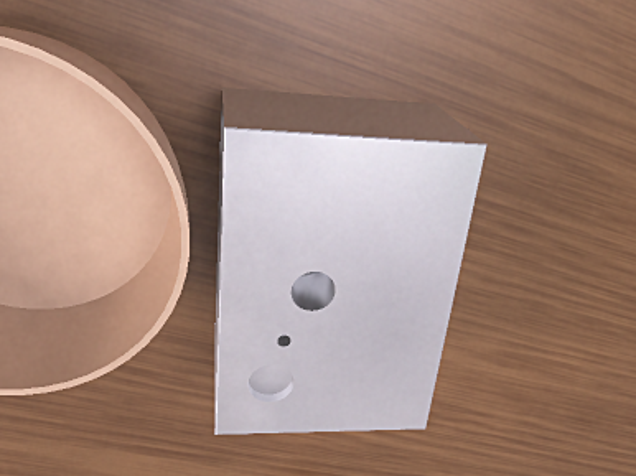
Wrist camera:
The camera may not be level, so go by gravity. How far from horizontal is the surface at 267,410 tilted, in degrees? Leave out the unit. 0
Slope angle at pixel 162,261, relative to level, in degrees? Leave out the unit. 80
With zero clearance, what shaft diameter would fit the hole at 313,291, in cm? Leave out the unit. 1.8
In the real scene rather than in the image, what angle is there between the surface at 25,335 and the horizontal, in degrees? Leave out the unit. 80
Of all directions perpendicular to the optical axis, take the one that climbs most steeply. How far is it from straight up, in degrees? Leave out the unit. 65
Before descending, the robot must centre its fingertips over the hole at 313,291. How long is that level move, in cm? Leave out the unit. 2.1
